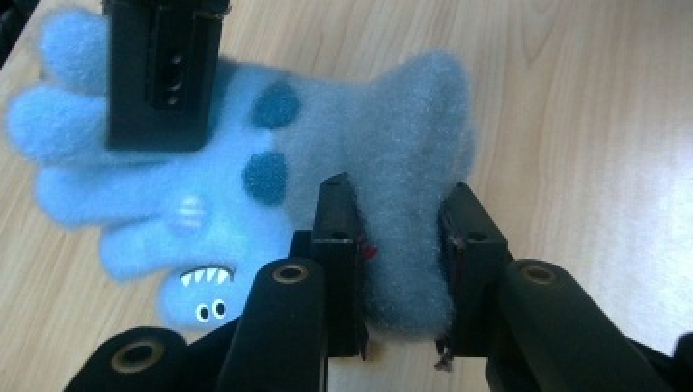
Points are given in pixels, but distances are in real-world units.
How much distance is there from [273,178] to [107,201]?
63 mm

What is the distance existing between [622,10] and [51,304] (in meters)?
0.373

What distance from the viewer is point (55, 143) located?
111 millimetres

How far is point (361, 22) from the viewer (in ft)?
0.853

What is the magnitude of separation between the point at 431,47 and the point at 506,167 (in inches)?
3.31

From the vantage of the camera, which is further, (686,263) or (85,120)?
(686,263)

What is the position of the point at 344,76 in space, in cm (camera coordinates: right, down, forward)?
(-0.1, -7.2, 25.1)

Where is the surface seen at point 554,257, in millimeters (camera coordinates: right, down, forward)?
(89, 26, 176)

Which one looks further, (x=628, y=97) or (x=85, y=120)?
(x=628, y=97)

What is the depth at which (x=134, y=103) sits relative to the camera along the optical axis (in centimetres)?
11.7

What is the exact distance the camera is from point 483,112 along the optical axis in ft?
0.691

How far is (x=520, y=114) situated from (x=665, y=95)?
2.37 inches

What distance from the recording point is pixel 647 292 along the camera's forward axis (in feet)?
0.527

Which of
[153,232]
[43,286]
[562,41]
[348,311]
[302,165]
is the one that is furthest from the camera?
[43,286]

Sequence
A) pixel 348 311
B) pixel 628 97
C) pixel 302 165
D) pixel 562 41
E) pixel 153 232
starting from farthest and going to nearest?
pixel 562 41
pixel 628 97
pixel 153 232
pixel 302 165
pixel 348 311

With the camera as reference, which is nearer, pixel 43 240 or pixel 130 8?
pixel 130 8

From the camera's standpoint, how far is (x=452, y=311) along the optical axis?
0.244ft

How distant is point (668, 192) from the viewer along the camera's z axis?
170 millimetres

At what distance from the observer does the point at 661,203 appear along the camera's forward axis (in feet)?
0.556

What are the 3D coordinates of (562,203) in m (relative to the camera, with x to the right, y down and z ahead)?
(0.095, 0.003, 0.183)

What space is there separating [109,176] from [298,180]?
68 mm

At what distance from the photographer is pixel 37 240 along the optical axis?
0.982 feet

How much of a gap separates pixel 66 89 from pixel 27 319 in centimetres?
23.9
